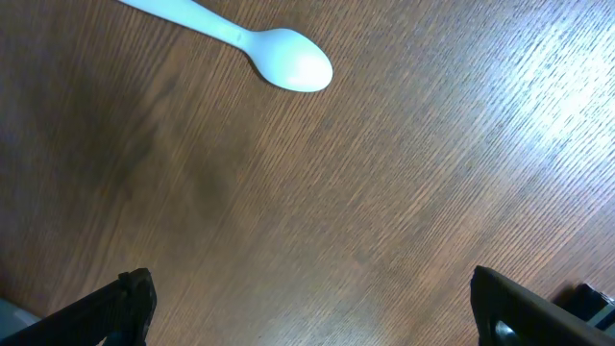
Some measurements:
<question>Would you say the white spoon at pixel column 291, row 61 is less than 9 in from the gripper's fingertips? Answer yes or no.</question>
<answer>yes</answer>
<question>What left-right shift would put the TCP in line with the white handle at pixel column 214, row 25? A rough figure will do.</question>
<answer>left: 6 cm</answer>
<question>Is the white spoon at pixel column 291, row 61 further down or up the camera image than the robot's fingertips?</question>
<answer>up</answer>
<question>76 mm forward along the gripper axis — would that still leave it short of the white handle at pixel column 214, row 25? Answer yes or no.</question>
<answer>yes</answer>
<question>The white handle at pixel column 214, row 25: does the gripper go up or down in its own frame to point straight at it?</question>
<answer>up</answer>
